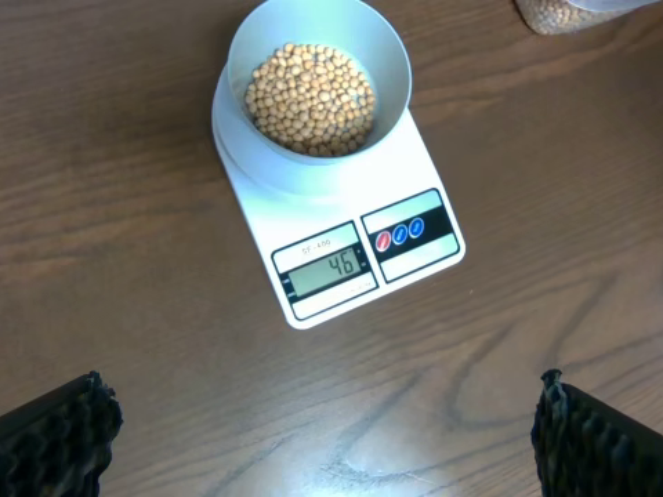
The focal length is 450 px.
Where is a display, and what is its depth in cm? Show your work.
Pixel: (336, 267)
Endpoints: (293, 285), (356, 259)
Size in pixels = sqrt((356 - 293)**2 + (285 - 259)**2) = 68 px
True size ~ 5.1 cm
Distance = focal length * true size / size in pixels = 450 * 5.1 / 68 = 33.8 cm
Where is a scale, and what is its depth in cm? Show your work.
Pixel: (351, 221)
Endpoints: (242, 209), (420, 137)
Size in pixels = sqrt((420 - 242)**2 + (209 - 137)**2) = 192 px
True size ~ 15.1 cm
Distance = focal length * true size / size in pixels = 450 * 15.1 / 192 = 35.4 cm
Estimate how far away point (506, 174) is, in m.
0.39
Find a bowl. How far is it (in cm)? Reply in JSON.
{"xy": [343, 25], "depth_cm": 31.6}
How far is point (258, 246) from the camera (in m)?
0.33
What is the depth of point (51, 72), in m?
0.35
